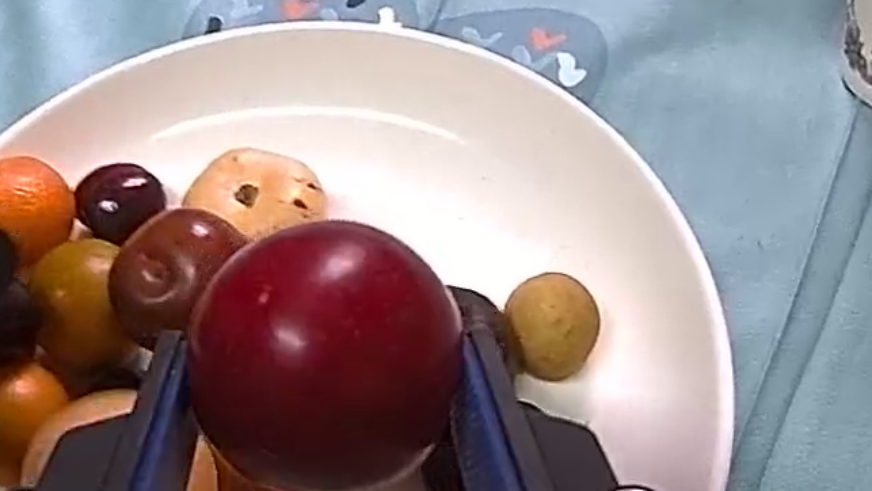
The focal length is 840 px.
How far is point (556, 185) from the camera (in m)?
0.248
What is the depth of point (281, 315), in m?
0.100
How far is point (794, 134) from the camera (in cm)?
26.3
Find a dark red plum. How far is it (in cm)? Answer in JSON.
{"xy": [323, 358], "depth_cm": 9.8}
